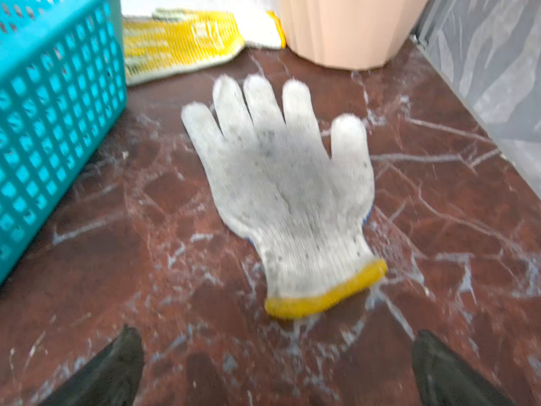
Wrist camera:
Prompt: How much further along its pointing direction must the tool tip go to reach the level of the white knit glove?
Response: approximately 11.4 centimeters

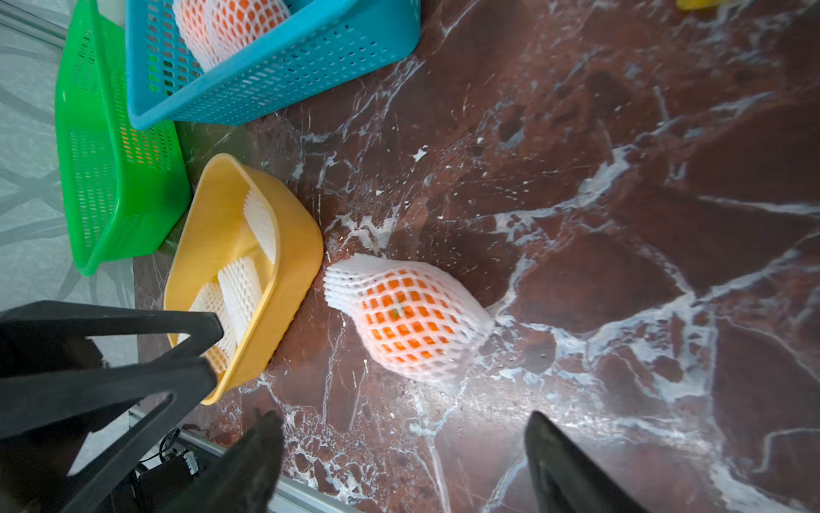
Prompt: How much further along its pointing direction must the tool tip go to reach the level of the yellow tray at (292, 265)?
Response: approximately 16.7 centimeters

